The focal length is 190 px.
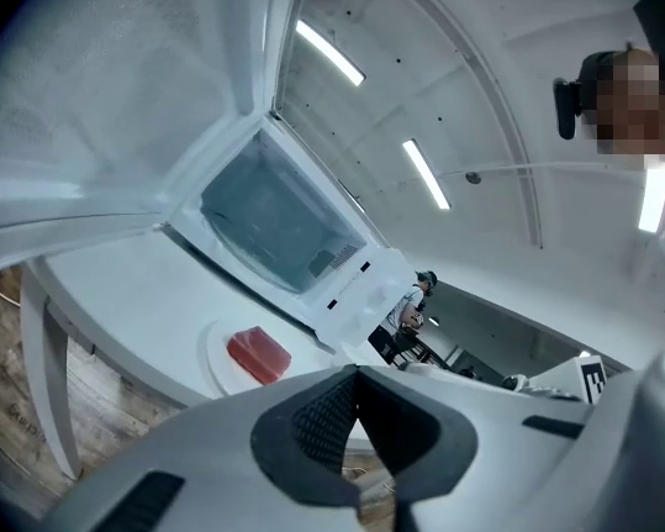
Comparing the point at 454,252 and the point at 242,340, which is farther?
the point at 454,252

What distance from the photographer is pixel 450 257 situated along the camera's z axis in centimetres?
309.3

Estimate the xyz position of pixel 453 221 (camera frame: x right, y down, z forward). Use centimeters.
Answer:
(247.8, -94.6, 331.7)

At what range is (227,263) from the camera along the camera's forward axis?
28.6cm

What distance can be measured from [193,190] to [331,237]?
0.363m

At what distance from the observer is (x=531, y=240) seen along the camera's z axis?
2.016m

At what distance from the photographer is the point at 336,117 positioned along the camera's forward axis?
3.709m

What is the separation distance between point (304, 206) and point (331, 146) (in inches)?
203.45

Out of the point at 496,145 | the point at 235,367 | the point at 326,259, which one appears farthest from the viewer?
the point at 496,145

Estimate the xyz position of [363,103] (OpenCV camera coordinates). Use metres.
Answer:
(0.491, -3.110, 2.859)

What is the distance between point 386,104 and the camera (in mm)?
2556

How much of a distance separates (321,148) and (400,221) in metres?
3.119

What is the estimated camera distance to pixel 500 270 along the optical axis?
2.282 meters

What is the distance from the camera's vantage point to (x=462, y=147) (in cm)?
216.1

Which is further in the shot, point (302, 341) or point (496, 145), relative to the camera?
point (496, 145)

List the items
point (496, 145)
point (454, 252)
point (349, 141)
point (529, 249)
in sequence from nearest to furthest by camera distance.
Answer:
point (496, 145)
point (529, 249)
point (454, 252)
point (349, 141)

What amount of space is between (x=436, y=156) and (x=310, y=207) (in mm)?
3317

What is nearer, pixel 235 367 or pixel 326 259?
pixel 235 367

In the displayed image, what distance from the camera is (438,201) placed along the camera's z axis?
8.150 ft

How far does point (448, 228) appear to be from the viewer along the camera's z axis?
3461 mm

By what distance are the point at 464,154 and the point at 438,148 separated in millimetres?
469

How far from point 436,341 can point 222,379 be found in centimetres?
475.4

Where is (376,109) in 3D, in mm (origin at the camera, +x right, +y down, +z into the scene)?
(731, -2912, 2789)
